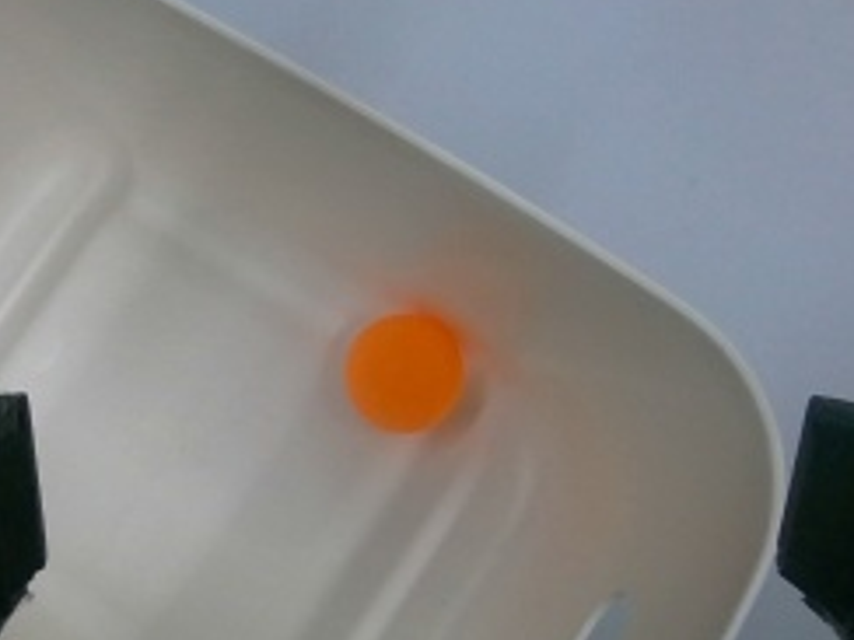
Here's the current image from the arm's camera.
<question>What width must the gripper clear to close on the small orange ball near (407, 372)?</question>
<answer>I'd estimate 0.038 m.</answer>
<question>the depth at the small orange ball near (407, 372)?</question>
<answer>Around 0.253 m.</answer>
